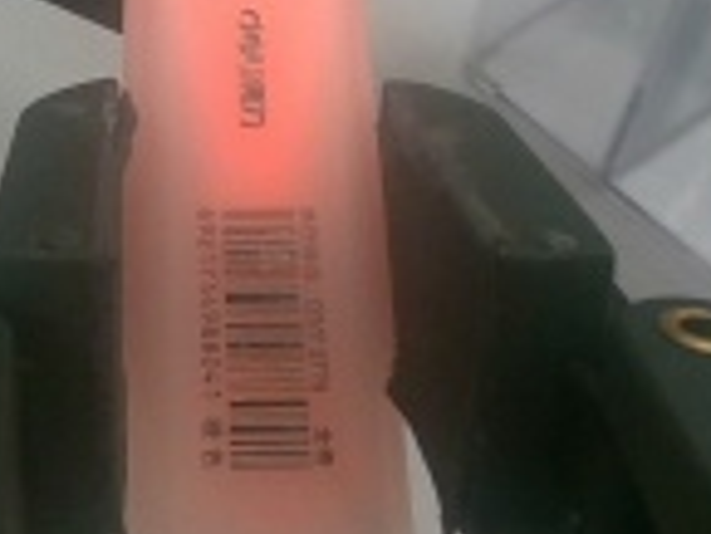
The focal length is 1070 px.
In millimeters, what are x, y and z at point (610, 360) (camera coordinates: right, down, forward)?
(16, 6, 75)

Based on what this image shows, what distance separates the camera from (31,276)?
7.0cm

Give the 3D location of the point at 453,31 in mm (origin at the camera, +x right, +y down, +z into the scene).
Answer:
(21, -54, 247)

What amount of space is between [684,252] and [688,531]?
0.162m

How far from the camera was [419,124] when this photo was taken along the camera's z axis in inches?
3.61

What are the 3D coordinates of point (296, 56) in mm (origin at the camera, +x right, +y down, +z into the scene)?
(-5, -19, 94)

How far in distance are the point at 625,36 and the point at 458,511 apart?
0.444ft

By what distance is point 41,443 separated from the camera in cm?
7.5

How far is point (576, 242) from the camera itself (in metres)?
0.077

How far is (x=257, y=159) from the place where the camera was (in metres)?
0.090

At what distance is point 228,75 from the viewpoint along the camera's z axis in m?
0.092

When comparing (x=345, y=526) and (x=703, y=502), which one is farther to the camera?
(x=345, y=526)

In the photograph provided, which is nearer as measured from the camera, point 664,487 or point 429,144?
point 664,487

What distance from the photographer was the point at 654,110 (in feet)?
0.666

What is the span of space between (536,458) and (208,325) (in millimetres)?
27

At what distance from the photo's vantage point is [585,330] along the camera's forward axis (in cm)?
7.7

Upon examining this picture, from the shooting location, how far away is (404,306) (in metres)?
0.089

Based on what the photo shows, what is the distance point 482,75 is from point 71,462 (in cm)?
17.7

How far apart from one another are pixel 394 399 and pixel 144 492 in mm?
22
